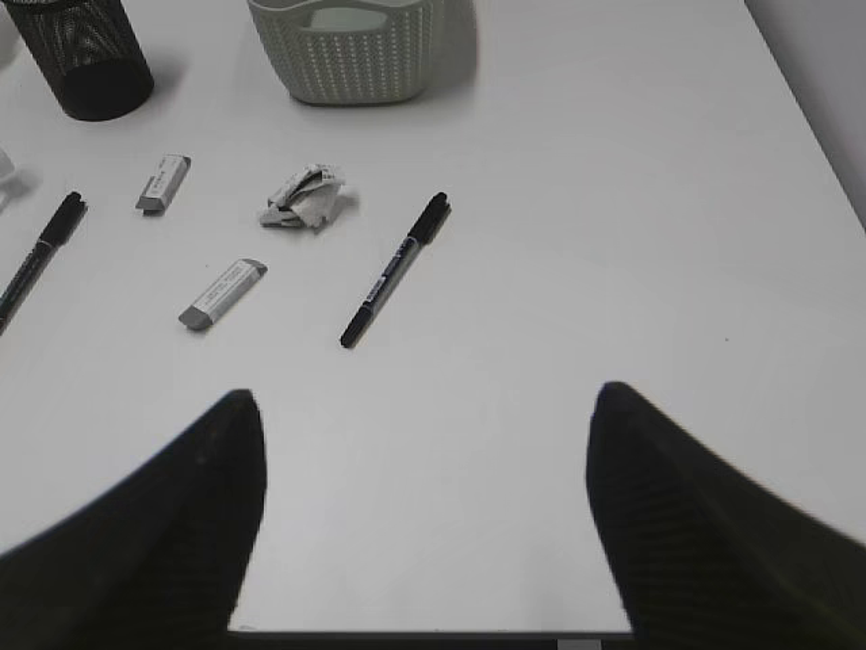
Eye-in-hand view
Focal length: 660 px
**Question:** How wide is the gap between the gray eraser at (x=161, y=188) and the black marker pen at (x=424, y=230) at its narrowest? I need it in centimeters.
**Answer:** 17.3

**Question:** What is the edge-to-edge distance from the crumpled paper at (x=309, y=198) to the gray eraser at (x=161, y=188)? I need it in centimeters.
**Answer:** 7.1

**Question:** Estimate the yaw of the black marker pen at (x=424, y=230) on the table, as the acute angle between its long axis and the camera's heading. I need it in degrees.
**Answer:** 31

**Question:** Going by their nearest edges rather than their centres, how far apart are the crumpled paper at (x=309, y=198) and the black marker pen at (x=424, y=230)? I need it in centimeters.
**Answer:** 5.5

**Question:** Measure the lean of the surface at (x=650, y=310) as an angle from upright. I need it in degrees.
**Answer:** 90

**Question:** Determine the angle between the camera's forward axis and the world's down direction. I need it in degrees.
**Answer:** 35

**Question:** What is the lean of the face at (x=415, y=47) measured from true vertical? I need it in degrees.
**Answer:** 6

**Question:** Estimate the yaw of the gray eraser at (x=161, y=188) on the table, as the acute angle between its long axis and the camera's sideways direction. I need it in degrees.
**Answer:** 79

